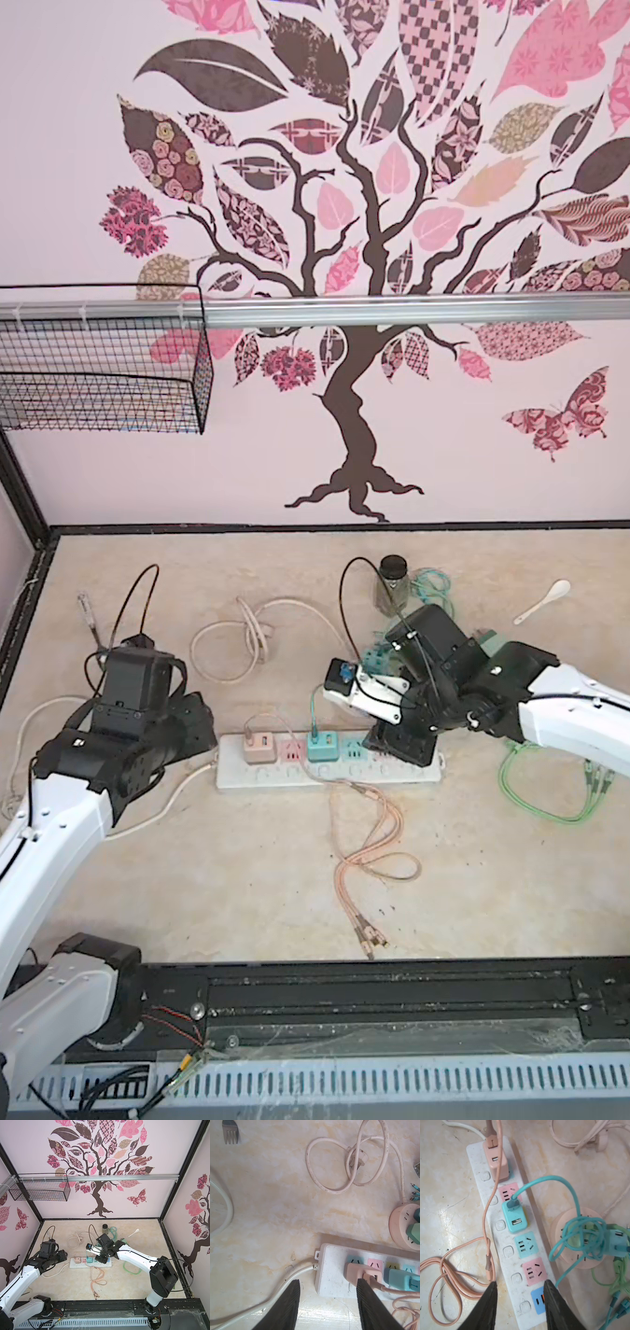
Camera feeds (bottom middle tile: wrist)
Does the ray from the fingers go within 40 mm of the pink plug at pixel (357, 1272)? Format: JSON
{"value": false}
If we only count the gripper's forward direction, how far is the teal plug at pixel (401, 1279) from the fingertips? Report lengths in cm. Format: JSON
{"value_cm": 6.6}
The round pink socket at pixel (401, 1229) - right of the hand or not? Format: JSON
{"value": true}
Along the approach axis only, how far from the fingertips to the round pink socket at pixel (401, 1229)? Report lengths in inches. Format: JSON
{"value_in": 6.1}
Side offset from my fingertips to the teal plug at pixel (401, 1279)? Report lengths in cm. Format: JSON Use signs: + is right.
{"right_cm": 12.1}
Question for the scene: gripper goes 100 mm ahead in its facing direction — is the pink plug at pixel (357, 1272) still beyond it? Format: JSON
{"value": false}
